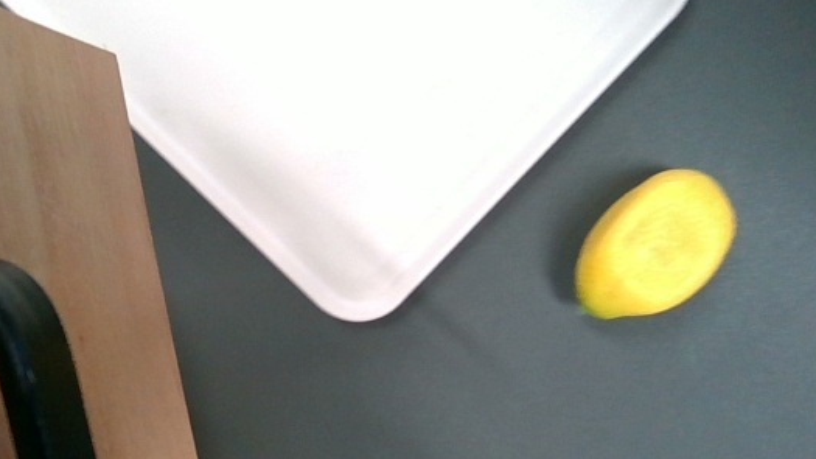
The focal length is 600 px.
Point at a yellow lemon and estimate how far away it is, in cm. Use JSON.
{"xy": [662, 240], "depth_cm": 28.6}
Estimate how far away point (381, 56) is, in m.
0.336
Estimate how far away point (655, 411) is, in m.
0.338
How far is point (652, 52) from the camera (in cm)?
30.9
